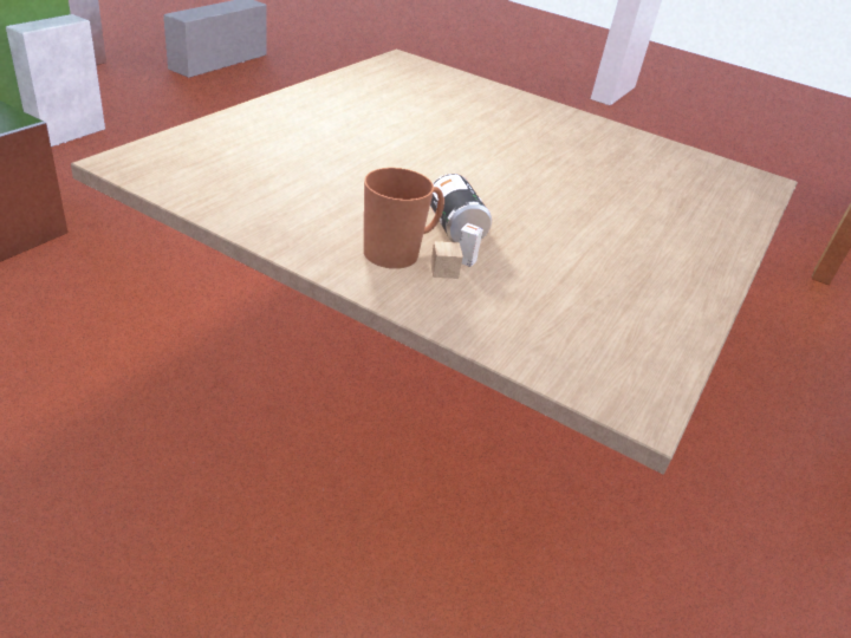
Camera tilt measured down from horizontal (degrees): 37 degrees
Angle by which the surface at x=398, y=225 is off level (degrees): 86 degrees
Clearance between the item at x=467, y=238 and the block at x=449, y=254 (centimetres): 0.6 centimeters
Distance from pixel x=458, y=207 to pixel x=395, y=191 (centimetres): 9.8 centimeters
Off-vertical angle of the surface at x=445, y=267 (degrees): 0 degrees
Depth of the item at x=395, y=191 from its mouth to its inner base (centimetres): 11.6 centimeters
